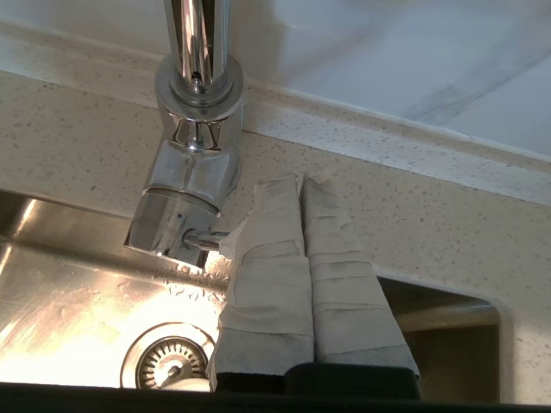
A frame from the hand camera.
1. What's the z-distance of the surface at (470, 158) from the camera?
It's roughly 11.2 in from the lens.
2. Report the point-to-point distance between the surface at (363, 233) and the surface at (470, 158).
About 3.8 in, straight-line.
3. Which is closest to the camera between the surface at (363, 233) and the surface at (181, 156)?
The surface at (181, 156), I think.
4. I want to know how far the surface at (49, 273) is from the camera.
Depth: 17.1 in.
